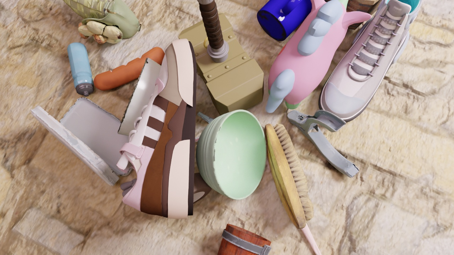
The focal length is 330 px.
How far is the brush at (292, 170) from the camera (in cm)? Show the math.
Edge pixels: (270, 124), (304, 227)
Real size across the view: about 19.3 cm
Apparent size = sqrt((304 - 270)^2 + (227 - 124)^2) = 108 px
Distance = focal length * real size / apparent size = 330 * 19.3 / 108 = 59.0 cm
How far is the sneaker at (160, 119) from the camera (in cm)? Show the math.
Edge pixels: (172, 41), (171, 218)
Real size across the view: about 28.2 cm
Apparent size = sqrt((172 - 171)^2 + (218 - 41)^2) = 177 px
Distance = focal length * real size / apparent size = 330 * 28.2 / 177 = 52.6 cm
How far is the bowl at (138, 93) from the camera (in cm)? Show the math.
Edge pixels: (155, 62), (125, 135)
Real size across the view: about 15.2 cm
Apparent size = sqrt((155 - 125)^2 + (135 - 62)^2) = 79 px
Distance = focal length * real size / apparent size = 330 * 15.2 / 79 = 63.5 cm
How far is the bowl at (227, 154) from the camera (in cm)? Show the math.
Edge pixels: (234, 110), (234, 199)
Real size across the view: about 15.5 cm
Apparent size = 199 - 110 = 89 px
Distance = focal length * real size / apparent size = 330 * 15.5 / 89 = 57.5 cm
